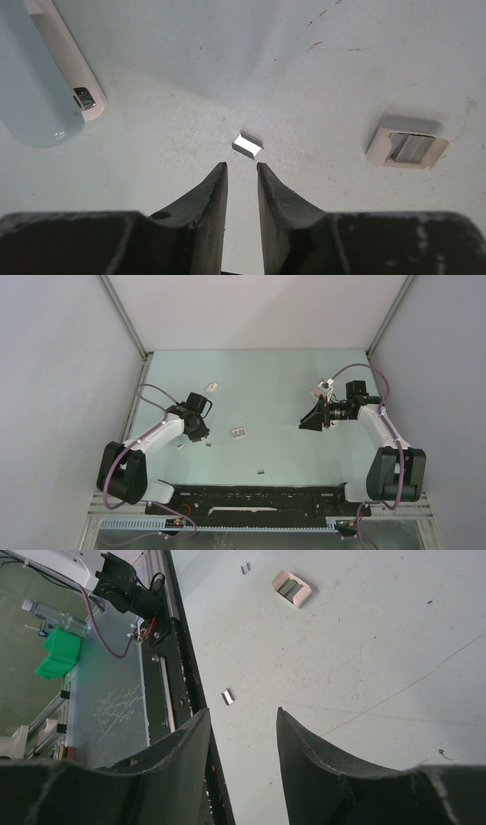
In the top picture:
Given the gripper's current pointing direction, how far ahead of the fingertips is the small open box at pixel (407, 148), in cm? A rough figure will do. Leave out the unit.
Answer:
5
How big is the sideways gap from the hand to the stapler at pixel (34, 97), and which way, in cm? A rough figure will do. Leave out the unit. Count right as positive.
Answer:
-9
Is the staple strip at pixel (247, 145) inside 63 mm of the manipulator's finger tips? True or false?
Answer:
true
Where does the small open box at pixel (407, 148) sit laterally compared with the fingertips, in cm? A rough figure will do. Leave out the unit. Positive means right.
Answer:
+14
